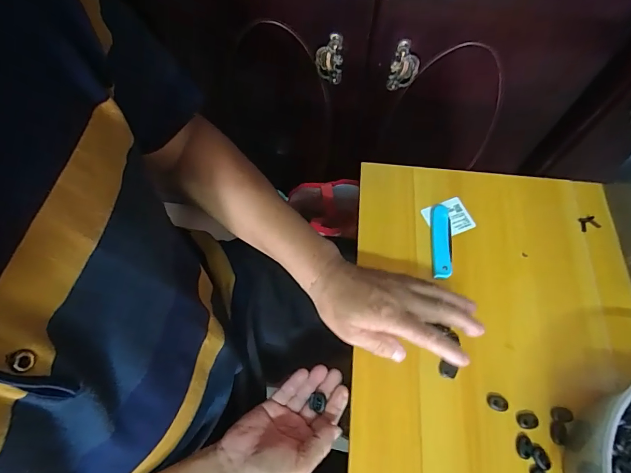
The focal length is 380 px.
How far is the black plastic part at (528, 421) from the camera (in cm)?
40.4
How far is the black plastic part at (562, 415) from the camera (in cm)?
40.8
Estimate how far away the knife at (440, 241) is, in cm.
48.4
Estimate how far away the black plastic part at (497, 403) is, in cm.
41.1
